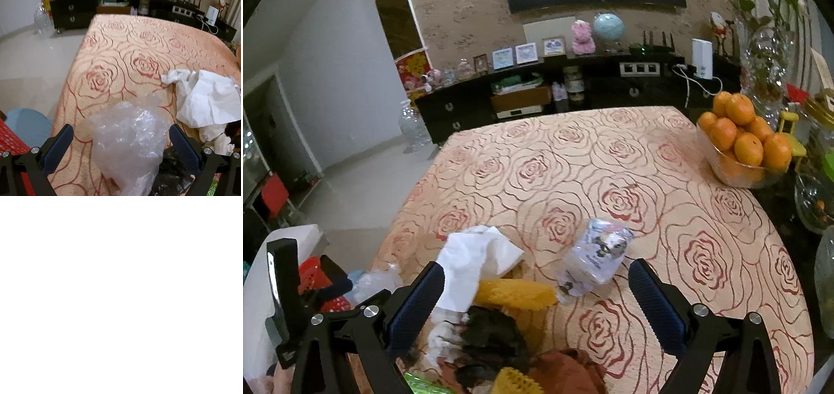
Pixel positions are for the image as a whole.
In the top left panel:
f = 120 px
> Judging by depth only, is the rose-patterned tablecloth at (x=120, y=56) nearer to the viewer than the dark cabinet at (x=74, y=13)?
Yes.
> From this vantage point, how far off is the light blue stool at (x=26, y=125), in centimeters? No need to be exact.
Approx. 26 cm.
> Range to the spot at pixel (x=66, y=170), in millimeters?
Approx. 118 mm.
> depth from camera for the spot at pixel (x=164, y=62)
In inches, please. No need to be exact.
Approx. 10 in.
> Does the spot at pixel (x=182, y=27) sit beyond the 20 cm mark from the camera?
Yes.
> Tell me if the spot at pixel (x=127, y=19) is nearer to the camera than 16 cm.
No.
